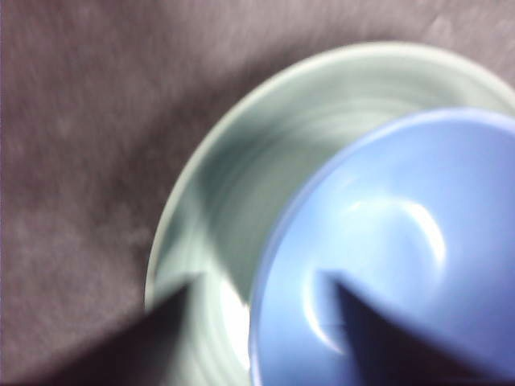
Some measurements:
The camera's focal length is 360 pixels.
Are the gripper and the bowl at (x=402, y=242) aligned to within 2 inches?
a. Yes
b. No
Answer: b. No
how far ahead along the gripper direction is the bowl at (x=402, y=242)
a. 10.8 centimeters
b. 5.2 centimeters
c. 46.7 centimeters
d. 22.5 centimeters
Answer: b. 5.2 centimeters
